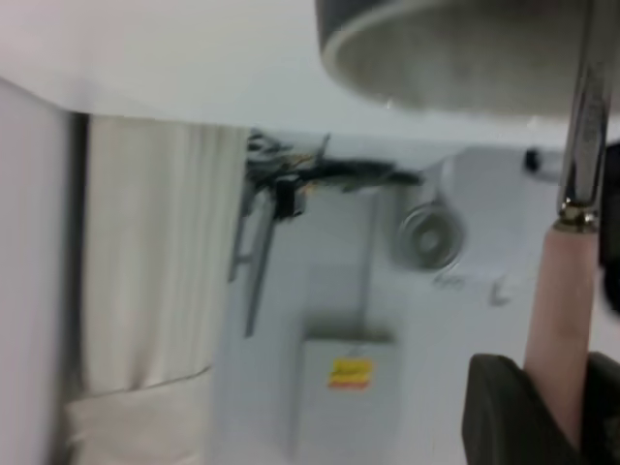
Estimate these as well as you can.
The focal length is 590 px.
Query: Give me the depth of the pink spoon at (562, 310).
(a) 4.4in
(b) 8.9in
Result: (a)
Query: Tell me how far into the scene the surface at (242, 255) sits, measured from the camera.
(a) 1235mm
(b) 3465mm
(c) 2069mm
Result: (c)
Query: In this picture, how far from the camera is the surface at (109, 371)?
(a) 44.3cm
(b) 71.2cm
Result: (b)
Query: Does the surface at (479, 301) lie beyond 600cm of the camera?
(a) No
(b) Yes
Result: (a)
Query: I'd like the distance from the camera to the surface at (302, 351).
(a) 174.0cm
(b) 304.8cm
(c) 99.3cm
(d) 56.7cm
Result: (b)
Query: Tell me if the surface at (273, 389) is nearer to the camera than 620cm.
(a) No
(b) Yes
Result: (b)
